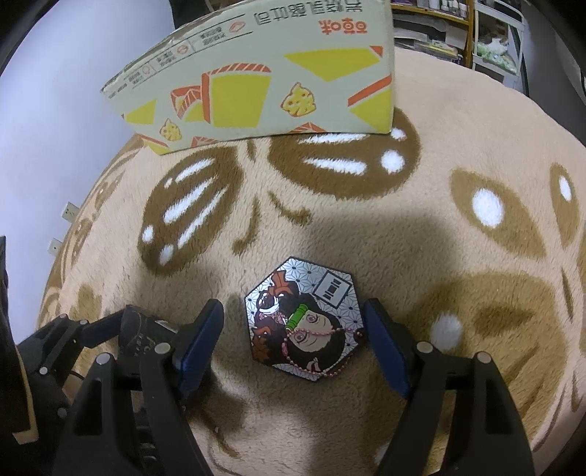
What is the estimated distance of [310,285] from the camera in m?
0.120

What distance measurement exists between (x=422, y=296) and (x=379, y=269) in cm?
2.8

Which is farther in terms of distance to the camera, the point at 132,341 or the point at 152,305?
the point at 152,305

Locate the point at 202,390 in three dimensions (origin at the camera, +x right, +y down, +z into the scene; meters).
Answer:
(-0.058, 0.095, 0.114)

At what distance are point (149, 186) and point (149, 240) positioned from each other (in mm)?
69

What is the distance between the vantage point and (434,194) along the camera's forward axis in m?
0.120

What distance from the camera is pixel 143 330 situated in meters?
0.115

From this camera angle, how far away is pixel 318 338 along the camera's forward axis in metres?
0.107

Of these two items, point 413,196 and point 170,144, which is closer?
point 413,196

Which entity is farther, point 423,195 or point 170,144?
point 170,144

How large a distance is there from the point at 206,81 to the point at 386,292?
0.584ft

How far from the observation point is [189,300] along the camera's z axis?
140mm

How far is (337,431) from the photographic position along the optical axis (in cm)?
8.7

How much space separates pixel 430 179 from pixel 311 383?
143 mm

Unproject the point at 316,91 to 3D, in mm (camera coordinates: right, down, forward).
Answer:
(15, -98, 121)

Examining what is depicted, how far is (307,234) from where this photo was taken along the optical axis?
135mm

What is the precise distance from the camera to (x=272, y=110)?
144mm

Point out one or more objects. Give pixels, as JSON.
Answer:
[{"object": "rug", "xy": [540, 360]}]
